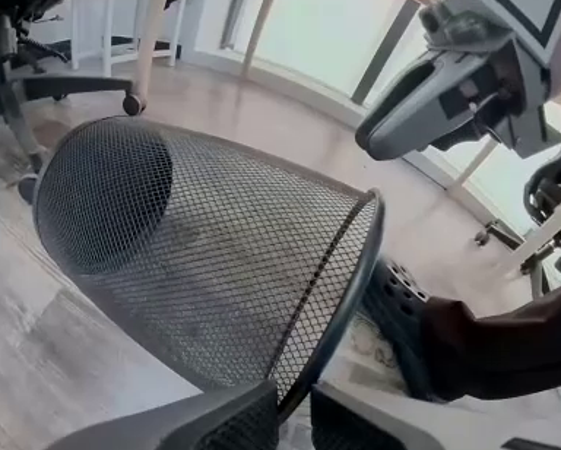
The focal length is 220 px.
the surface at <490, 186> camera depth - 117.3 cm.
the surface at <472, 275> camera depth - 57.0 cm.
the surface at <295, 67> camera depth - 132.6 cm.
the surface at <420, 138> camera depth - 13.8 cm.
